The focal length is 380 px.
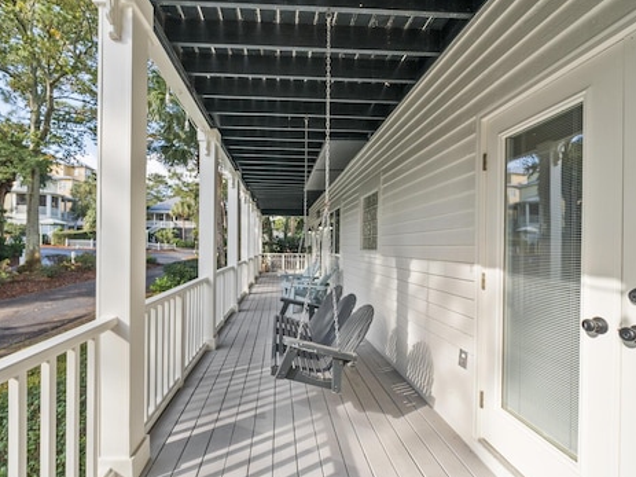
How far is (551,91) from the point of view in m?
1.93

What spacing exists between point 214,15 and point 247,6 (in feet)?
1.75

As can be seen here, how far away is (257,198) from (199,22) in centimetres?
1170

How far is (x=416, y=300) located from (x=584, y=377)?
1.90 m

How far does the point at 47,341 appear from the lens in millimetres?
1522

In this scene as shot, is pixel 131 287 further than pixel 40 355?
Yes

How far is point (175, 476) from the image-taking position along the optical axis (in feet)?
6.54

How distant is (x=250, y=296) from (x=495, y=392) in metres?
7.29

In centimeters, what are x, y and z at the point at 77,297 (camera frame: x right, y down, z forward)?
(-330, 81, 503)

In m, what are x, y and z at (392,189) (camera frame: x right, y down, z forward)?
(0.83, -0.56, 4.49)

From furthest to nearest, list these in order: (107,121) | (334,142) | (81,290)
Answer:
1. (334,142)
2. (81,290)
3. (107,121)

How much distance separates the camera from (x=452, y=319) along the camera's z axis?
280 centimetres

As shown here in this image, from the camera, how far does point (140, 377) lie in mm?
2120

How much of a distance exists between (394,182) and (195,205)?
13.1m

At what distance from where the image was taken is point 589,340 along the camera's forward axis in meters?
1.64

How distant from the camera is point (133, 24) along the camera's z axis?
2.07 meters

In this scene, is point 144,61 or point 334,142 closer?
point 144,61

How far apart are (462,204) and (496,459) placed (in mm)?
1578

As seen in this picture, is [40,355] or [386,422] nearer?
[40,355]

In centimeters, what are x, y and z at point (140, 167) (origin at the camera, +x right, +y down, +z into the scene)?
(-102, -40, 215)

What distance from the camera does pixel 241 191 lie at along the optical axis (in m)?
8.12

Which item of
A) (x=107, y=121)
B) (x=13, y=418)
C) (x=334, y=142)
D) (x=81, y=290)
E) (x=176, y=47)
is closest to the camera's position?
(x=13, y=418)

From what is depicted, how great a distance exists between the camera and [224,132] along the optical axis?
18.0ft
